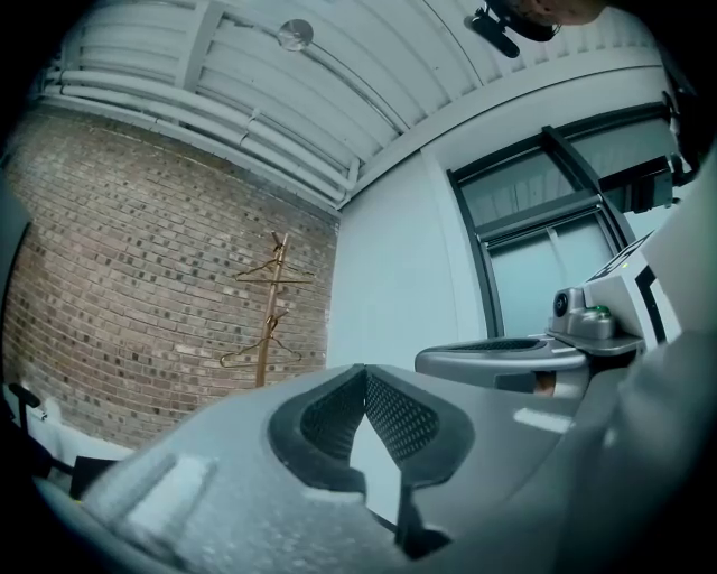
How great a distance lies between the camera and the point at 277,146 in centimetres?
101.5

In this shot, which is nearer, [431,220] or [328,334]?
[431,220]

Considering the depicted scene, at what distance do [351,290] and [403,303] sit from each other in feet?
1.616

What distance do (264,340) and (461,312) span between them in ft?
2.665

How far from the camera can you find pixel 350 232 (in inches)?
61.19

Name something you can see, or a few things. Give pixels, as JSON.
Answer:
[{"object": "brick wall", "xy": [134, 281]}]

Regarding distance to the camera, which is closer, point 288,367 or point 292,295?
point 288,367

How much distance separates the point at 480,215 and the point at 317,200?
1450 millimetres

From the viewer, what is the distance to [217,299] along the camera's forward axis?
872mm

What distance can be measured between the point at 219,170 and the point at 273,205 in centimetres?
55.2

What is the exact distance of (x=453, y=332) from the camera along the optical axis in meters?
0.685

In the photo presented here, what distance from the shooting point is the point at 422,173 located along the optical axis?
1068 mm

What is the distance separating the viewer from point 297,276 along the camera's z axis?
1305 millimetres

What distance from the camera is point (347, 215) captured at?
167.9 centimetres

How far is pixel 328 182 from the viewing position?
137.6 cm

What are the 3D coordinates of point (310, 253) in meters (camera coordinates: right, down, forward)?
(-0.428, -0.265, 1.438)

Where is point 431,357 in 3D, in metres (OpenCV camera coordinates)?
(0.051, 0.051, 0.107)

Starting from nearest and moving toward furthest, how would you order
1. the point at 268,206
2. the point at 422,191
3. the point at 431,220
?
1. the point at 431,220
2. the point at 422,191
3. the point at 268,206
